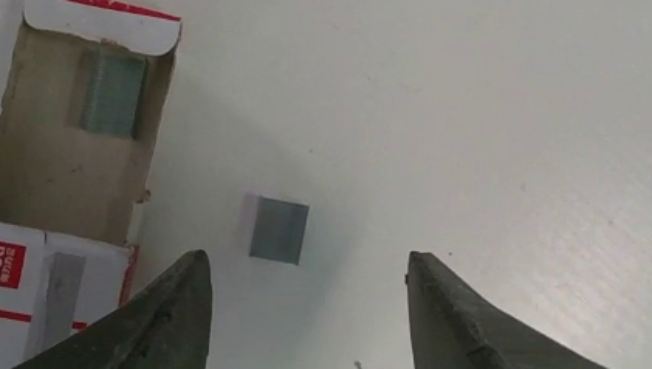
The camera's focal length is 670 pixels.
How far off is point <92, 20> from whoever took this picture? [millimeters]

162 millimeters

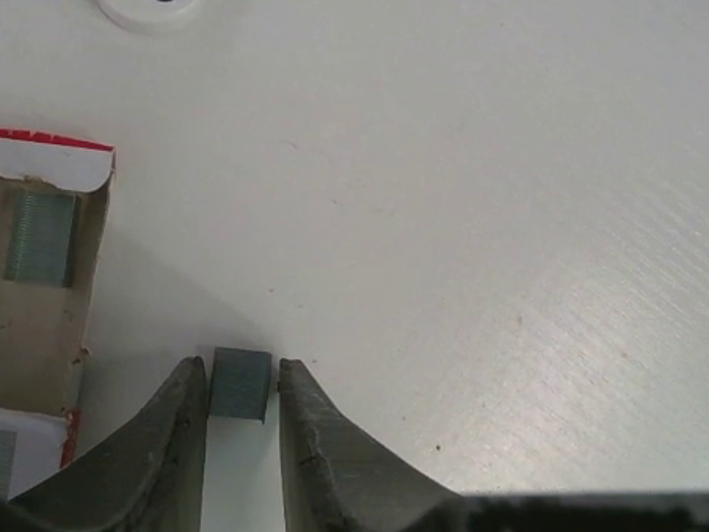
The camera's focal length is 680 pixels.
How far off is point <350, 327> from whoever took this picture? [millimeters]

157 millimeters

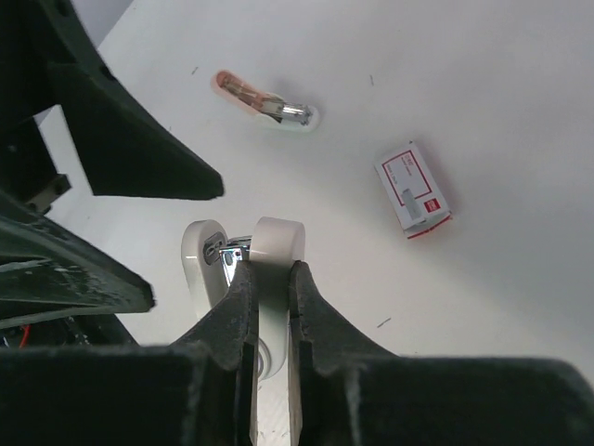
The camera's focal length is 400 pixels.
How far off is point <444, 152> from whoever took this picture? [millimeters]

340 millimeters

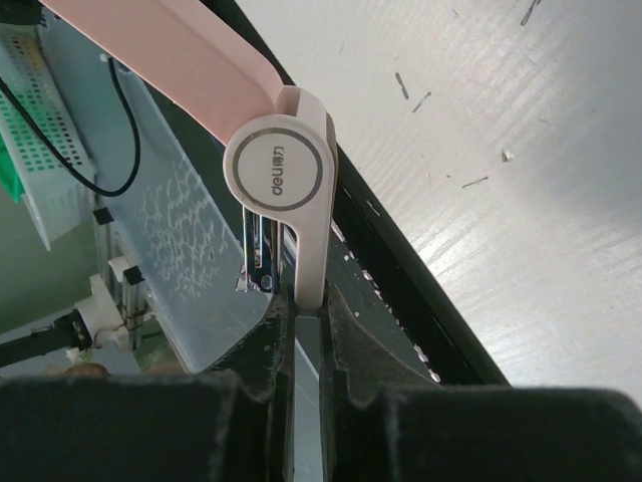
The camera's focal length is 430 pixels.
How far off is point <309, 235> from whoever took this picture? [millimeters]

107 millimeters

